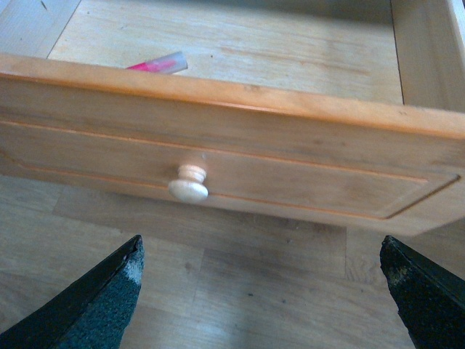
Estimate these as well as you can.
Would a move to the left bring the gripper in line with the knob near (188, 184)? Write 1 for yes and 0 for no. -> 1
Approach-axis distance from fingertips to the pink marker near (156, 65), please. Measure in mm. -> 195
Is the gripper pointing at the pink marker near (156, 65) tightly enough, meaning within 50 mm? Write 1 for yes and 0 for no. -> 0
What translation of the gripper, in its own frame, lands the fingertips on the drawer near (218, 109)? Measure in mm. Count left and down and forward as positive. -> +14, -33, +47
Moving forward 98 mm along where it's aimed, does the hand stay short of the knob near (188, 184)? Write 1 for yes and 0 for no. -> 0
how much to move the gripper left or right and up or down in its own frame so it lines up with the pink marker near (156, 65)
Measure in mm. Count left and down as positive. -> +76, -29
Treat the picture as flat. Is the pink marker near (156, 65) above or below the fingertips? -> above
